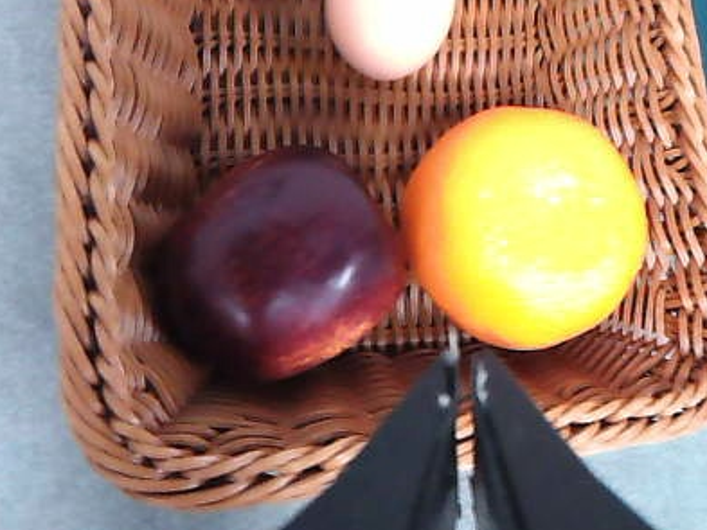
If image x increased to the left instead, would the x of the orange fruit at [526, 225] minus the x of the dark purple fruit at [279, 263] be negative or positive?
negative
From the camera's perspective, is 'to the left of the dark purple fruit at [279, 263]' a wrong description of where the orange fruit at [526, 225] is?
yes
